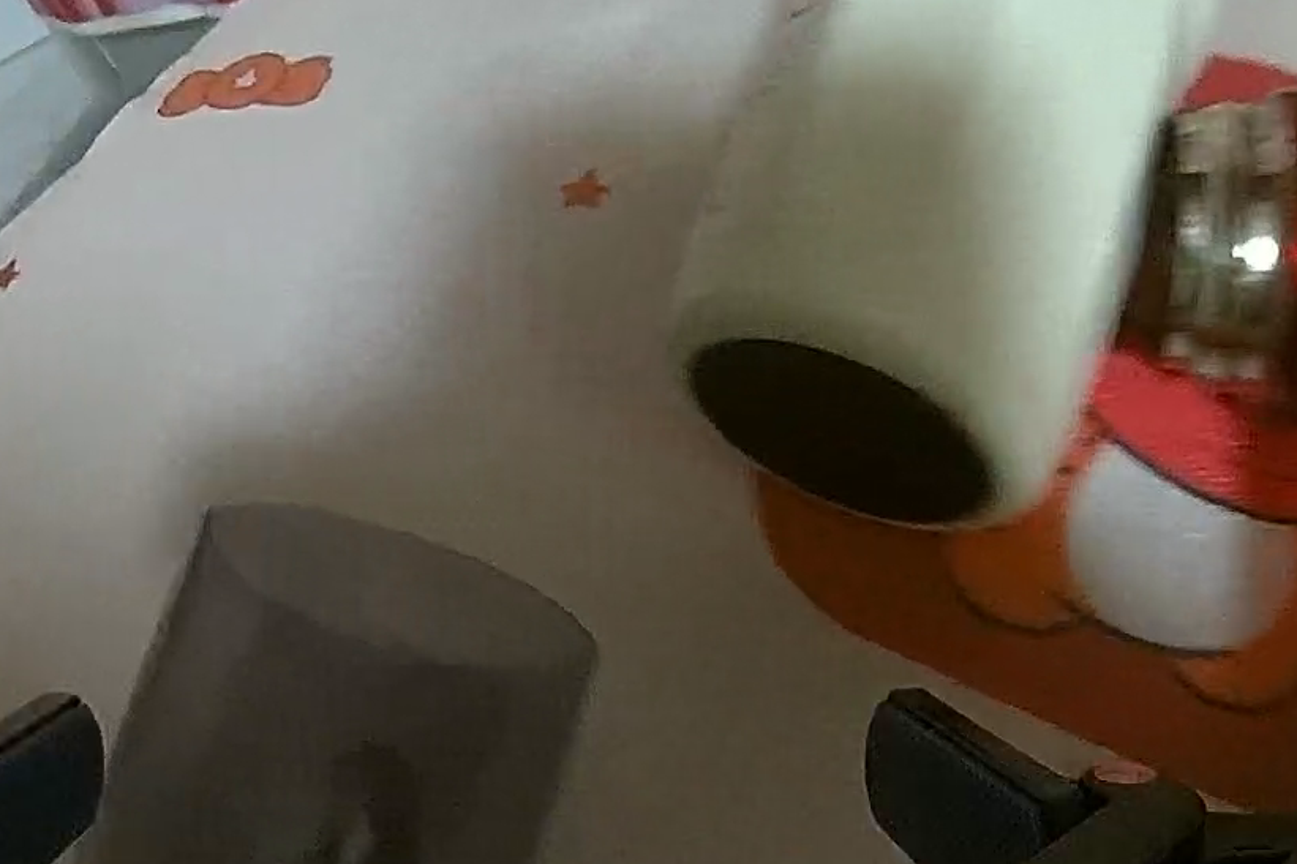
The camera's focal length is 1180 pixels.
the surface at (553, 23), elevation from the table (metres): 0.000
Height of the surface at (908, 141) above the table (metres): 0.070
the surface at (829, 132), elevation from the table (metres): 0.069
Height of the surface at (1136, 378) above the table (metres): 0.000
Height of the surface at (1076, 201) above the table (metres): 0.058
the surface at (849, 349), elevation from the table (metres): 0.059
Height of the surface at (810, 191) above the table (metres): 0.067
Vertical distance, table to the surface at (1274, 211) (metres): 0.054
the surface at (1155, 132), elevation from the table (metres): 0.050
